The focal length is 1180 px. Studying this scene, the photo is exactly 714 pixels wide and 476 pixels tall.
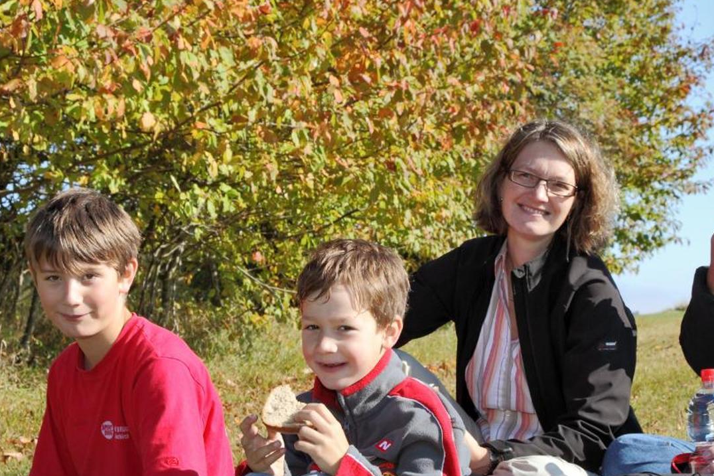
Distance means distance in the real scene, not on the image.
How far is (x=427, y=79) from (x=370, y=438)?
269 inches

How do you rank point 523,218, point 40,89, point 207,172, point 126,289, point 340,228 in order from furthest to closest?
point 340,228
point 207,172
point 40,89
point 523,218
point 126,289

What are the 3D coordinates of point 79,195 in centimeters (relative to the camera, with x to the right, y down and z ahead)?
(-92, -14, 395)

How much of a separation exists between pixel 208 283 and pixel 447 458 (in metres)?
11.8

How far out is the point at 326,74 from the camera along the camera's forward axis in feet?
29.5

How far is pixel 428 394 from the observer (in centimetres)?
346

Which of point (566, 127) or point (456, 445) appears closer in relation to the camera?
point (456, 445)

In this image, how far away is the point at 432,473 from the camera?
3.31 m

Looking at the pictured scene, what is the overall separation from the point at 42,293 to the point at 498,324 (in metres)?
1.94

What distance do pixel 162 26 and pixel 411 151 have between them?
10.6 ft

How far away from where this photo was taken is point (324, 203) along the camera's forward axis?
1086 centimetres

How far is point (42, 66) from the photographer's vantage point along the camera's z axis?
22.9 feet

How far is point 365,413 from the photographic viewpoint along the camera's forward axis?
3.44 m

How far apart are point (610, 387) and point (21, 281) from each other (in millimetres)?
8493

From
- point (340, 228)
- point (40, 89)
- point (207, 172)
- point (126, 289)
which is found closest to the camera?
point (126, 289)

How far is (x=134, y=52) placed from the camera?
6666 millimetres

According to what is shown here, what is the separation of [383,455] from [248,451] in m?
0.39

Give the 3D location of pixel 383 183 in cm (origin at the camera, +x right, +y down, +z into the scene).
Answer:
(21, -44, 951)

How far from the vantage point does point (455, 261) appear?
514 cm

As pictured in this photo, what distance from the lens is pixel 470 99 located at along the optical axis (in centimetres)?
1106

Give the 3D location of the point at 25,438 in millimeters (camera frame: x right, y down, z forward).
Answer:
(-2485, 1504, 8834)

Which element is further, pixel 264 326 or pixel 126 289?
pixel 264 326

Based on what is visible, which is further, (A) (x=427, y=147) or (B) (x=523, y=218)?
(A) (x=427, y=147)
